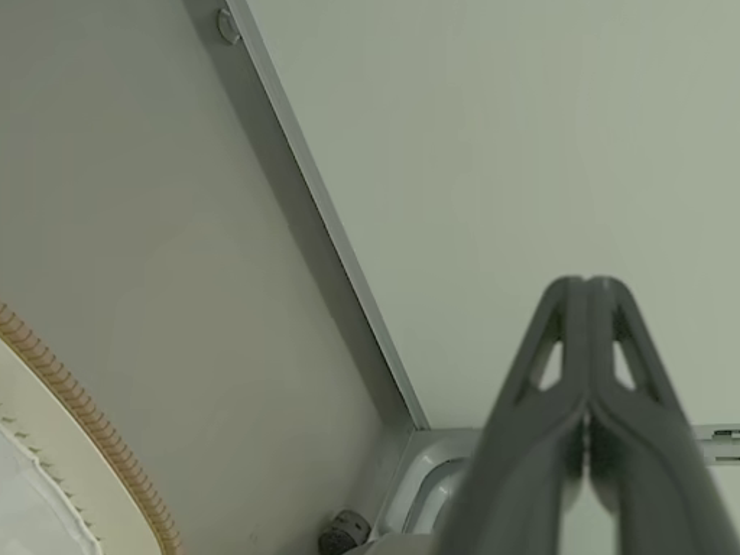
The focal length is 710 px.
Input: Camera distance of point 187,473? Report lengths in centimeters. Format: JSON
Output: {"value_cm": 72.6}
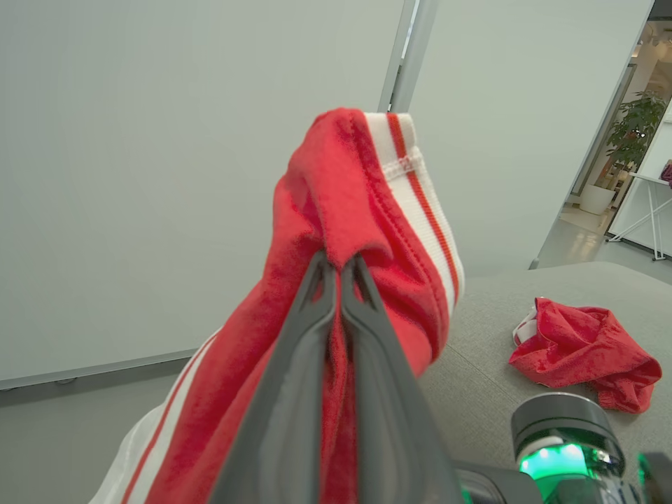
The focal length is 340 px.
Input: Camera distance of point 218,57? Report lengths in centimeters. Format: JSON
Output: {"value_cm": 50.7}
